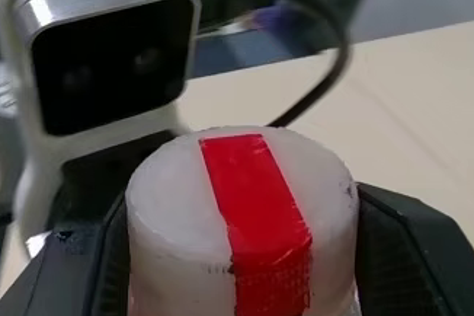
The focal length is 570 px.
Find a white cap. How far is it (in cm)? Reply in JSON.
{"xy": [243, 241], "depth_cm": 8.1}
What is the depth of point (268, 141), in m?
0.101
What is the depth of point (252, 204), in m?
0.087
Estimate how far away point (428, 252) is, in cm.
7.1
